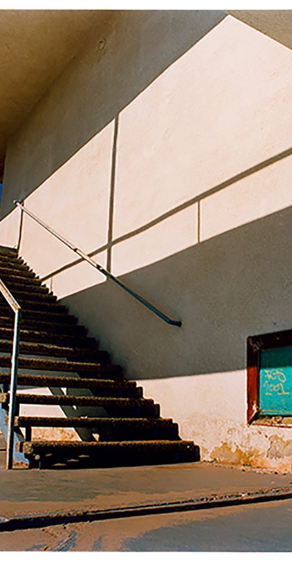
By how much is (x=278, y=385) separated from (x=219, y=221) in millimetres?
1166

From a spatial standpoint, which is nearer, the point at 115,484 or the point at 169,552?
the point at 169,552

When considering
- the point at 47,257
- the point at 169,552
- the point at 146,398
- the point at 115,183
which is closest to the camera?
the point at 169,552

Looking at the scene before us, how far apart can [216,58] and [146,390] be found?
8.16ft

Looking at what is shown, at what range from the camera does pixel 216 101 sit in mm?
3670

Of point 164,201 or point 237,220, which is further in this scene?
point 164,201

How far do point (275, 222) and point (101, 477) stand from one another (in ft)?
5.56

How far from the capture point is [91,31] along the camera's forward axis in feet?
19.0

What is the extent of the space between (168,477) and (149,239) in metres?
2.06

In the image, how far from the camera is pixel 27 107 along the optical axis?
24.3ft

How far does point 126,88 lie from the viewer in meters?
4.94

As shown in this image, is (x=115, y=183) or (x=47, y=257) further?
(x=47, y=257)

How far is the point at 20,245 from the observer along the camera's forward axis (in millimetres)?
7000

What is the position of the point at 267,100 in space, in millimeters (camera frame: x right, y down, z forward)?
(762, -1124, 3225)

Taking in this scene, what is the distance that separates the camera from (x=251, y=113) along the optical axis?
334cm

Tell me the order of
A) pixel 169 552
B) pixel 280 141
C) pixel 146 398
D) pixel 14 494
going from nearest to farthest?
pixel 169 552 → pixel 14 494 → pixel 280 141 → pixel 146 398

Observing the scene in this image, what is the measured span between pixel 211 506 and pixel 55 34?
220 inches

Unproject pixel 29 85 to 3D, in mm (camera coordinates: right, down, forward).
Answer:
(-1556, -2600, 6879)

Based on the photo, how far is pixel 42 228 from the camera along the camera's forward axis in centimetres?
636

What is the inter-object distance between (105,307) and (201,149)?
1.68 m

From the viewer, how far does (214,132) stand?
11.9 feet

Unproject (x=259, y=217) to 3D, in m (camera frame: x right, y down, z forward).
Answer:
(0.69, -0.38, 3.13)

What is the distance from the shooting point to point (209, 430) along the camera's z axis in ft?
10.6
